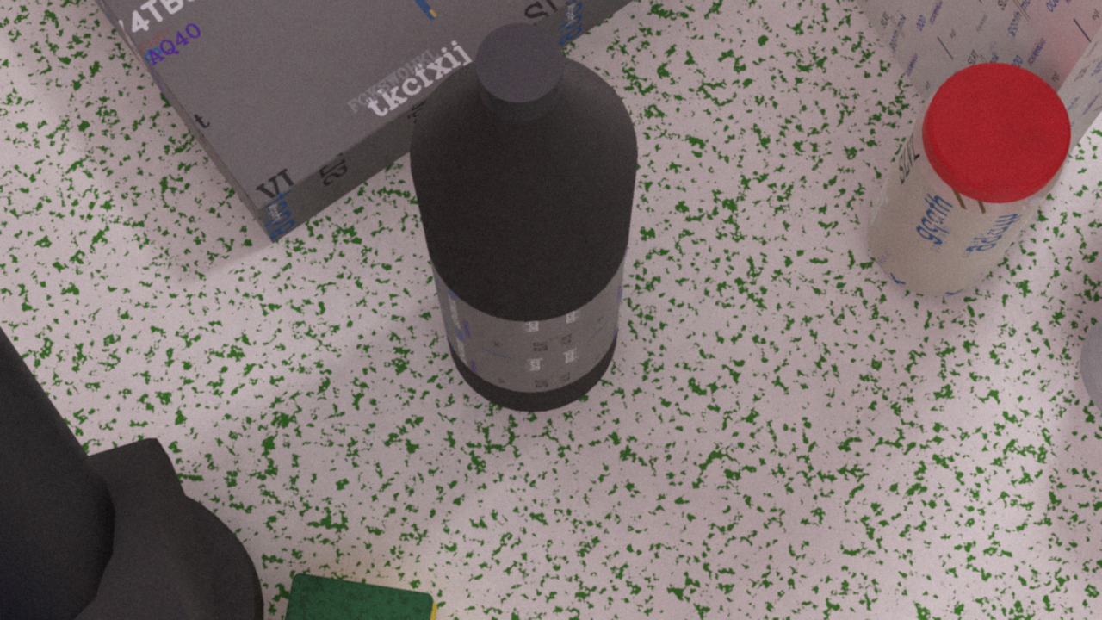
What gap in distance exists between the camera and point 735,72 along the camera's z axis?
0.912 m

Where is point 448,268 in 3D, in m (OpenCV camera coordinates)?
(-0.042, -0.017, 0.683)

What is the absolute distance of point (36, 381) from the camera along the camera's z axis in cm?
60.0

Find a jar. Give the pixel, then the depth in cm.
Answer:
(968, 177), 73.8 cm

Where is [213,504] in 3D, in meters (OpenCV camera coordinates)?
(-0.169, 0.097, 0.841)

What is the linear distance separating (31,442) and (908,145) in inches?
16.33

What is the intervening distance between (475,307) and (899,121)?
12.21 inches

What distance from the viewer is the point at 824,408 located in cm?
85.5

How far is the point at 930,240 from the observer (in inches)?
31.59

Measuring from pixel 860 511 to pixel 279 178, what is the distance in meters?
0.335

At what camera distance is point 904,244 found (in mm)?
826

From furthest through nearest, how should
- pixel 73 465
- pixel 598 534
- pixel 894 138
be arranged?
pixel 894 138 → pixel 598 534 → pixel 73 465

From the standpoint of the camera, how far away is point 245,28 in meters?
0.866

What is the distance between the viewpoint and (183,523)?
28.31 inches

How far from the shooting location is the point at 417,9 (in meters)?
0.869

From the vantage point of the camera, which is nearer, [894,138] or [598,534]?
[598,534]

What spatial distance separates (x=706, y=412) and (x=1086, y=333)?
201mm

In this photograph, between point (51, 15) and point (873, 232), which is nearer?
point (873, 232)
